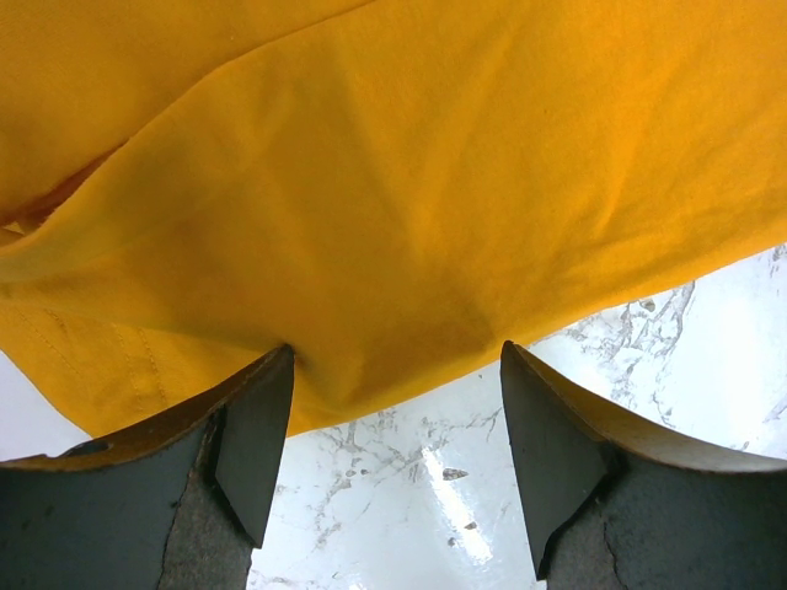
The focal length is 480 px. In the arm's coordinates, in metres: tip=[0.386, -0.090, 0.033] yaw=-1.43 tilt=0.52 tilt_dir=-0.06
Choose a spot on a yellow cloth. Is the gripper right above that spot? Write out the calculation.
Yellow cloth: at (389, 187)
Where the gripper would land: (389, 330)
Error right in the image ≈ 0.000 m
Error up in the image ≈ 0.049 m
Image right, in the arm's axes = (cos(yaw), sin(yaw)) = (cos(-1.43), sin(-1.43)) = (0.140, -0.990)
Image up, in the arm's axes = (-sin(yaw), cos(yaw)) = (0.990, 0.140)
Move = error right × image right + error up × image up = 0.000 × (0.140, -0.990) + 0.049 × (0.990, 0.140) = (0.049, 0.007) m
Goal = tip + move = (0.386, -0.090) + (0.049, 0.007) = (0.435, -0.083) m
Distance to move = √(0.049² + 0.007²) = 0.049 m
Lined up (within 0.02 m)? 0.049 ≥ 0.02, so no
